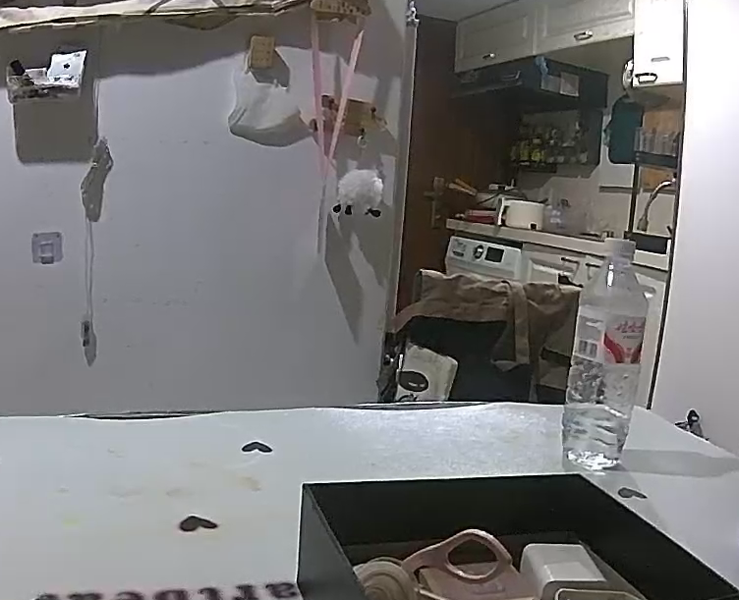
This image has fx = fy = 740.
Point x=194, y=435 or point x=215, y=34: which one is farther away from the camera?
point x=215, y=34
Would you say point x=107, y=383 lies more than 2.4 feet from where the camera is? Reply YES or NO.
YES
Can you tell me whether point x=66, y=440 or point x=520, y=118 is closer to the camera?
point x=66, y=440
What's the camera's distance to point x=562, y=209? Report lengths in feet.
11.2 feet
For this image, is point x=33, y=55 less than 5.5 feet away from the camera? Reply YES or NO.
YES
